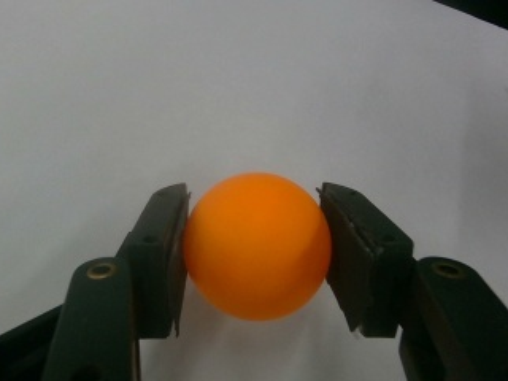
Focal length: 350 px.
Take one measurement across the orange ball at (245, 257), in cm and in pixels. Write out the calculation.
True size ≈ 3.4 cm
Edge pixels: (205, 298), (309, 194)
Size in the image = sqrt((309 - 205)^2 + (298 - 194)^2) = 147 px
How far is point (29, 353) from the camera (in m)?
0.063
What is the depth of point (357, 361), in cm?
11.8
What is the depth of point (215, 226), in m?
0.073
